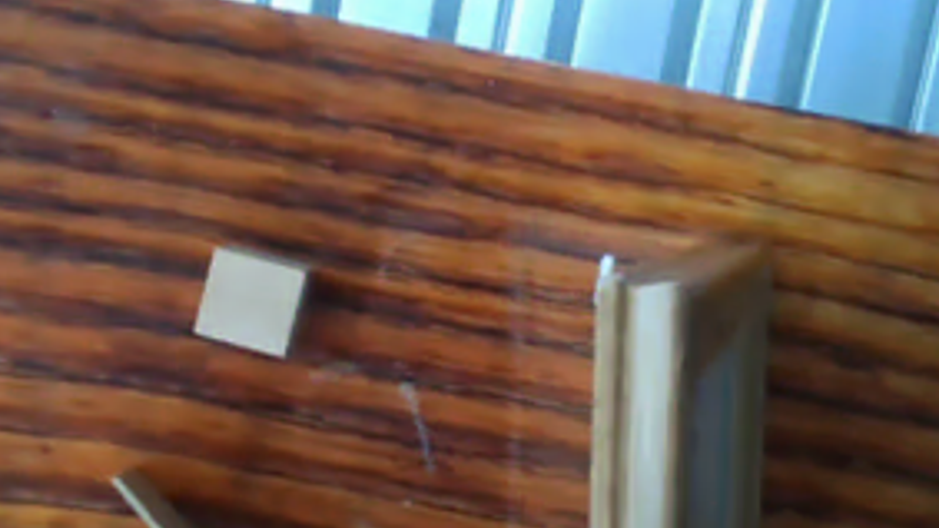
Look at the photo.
<question>Before I do anything, I need to know how wide the tiny light-tan cube is.</question>
<answer>About 31 mm.</answer>
